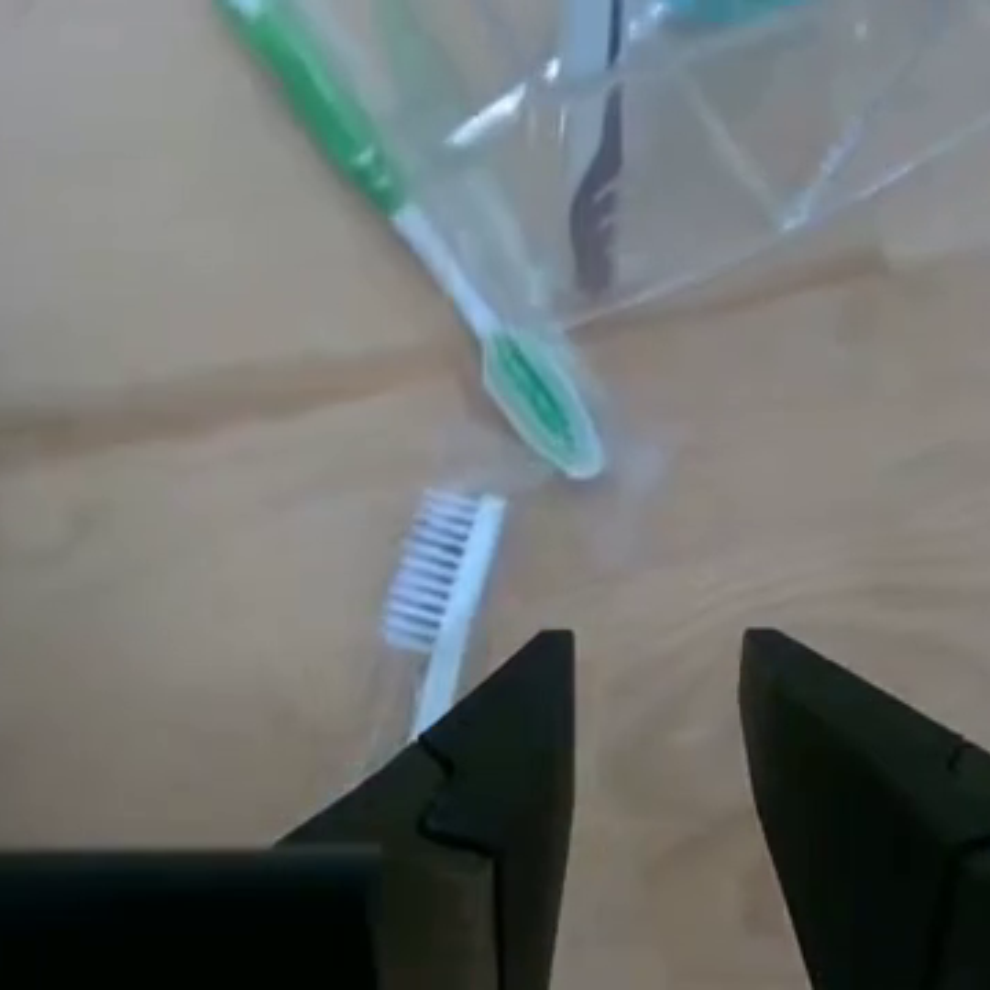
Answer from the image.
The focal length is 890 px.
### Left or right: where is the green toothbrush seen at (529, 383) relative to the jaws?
left

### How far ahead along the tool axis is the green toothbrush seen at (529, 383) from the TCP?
7.6 cm

